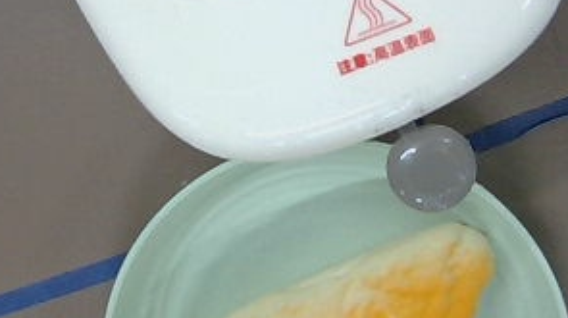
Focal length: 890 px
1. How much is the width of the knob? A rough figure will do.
About 24 mm
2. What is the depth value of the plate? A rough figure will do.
About 389 mm
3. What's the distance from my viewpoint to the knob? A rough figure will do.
About 241 mm
